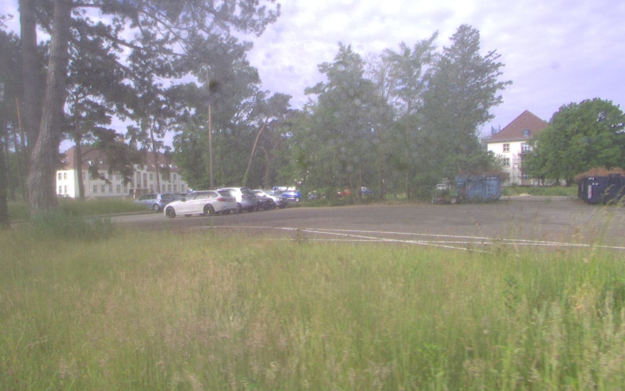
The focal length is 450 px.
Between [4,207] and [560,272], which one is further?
[4,207]

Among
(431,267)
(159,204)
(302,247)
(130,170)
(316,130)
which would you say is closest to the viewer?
(431,267)

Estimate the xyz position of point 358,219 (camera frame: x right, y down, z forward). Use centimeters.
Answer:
(164, 84, 1677)

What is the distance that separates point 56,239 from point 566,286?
9.19m

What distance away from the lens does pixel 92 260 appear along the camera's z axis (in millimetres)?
7099

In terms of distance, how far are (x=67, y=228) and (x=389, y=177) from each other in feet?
78.5

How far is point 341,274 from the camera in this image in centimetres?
524

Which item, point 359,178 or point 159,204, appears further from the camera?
point 159,204

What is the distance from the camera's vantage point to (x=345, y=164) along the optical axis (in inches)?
1246

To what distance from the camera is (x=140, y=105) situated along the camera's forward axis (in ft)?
54.2

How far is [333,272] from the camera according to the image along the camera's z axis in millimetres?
5444

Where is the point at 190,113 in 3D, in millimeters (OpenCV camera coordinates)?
(-4840, -3119, 17544)

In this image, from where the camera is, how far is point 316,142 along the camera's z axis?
30.4 metres

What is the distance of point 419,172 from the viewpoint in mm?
31312

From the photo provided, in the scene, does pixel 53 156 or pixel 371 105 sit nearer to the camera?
pixel 53 156

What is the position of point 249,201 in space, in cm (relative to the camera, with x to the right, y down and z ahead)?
(-388, 34, 2732)

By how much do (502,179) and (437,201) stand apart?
617 cm

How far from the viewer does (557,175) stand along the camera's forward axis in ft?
232

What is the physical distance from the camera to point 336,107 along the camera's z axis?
3005 centimetres

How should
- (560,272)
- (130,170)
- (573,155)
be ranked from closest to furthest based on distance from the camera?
(560,272)
(130,170)
(573,155)

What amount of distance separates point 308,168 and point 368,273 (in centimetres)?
2530

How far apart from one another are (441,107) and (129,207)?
2360cm

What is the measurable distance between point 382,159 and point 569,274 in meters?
25.2
